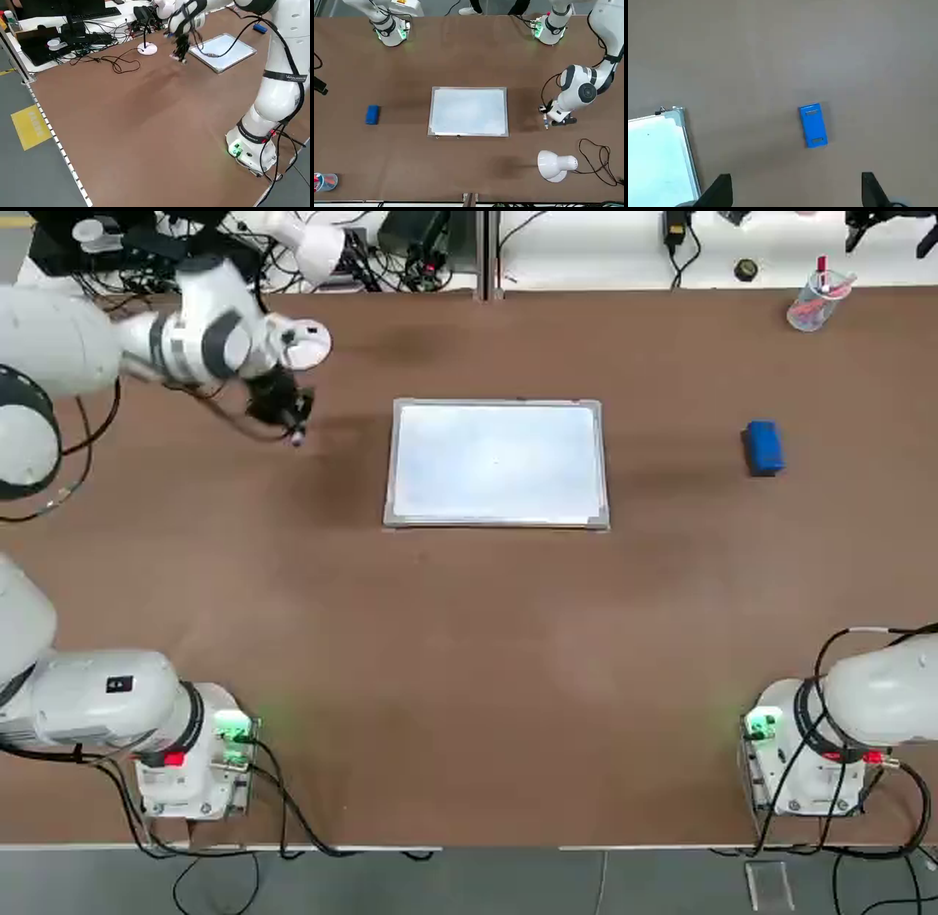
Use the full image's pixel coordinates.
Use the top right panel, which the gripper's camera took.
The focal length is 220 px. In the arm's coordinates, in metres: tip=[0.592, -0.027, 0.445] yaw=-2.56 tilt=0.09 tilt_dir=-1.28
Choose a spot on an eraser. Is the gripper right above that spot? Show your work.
Eraser: at (813, 125)
Spot straight below the gripper: (803, 114)
Gap right in the image ≈ 0.024 m
Gap up in the image ≈ -0.030 m
Image right, in the arm's axes = (cos(yaw), sin(yaw)) = (cos(-2.56), sin(-2.56)) = (-0.836, -0.549)
Image up, in the arm's axes = (-sin(yaw), cos(yaw)) = (0.549, -0.836)
Move = gap right * image right + gap up * image up = 0.024 * (-0.836, -0.549) + (-0.030) * (0.549, -0.836) = (-0.037, 0.012) m
Target = tip + move = (0.592, -0.027) + (-0.037, 0.012) = (0.555, -0.015) m
Length of the move = sqrt((-0.037)^2 + 0.012^2) = 0.039 m
Lined up (within 0.02 m)? 0.039 >= 0.02, so no
